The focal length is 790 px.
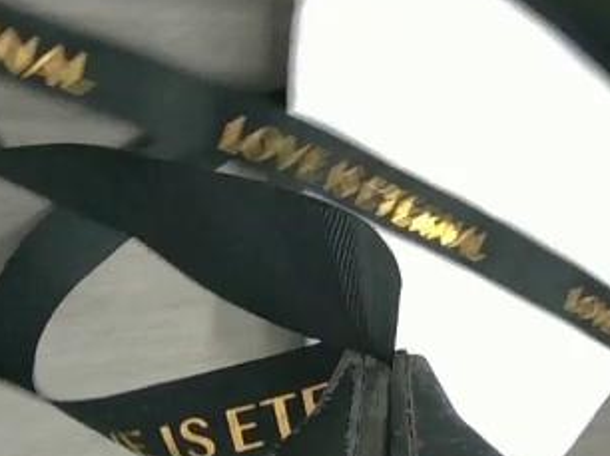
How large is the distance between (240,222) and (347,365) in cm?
5.7

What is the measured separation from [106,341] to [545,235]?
18.6 centimetres

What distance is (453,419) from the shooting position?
10.1cm

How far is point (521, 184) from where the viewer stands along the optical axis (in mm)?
328

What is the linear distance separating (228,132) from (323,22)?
0.176ft

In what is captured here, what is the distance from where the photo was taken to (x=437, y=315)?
0.309 metres

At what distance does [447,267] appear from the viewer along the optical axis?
0.305m

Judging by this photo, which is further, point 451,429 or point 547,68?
point 547,68

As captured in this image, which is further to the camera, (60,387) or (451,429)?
(60,387)

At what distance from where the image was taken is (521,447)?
1.107ft

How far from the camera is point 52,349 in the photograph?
10.66 inches

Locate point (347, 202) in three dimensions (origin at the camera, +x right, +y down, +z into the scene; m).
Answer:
(0.016, -0.009, 0.281)

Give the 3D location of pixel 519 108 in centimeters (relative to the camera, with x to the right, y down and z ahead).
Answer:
(9.0, -5.0, 32.3)

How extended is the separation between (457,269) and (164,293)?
0.112 meters

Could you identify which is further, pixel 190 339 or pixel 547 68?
pixel 547 68

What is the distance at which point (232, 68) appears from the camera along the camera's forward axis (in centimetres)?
27.9

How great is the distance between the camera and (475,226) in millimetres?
307

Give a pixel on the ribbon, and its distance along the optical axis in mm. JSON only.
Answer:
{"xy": [343, 174], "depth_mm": 279}
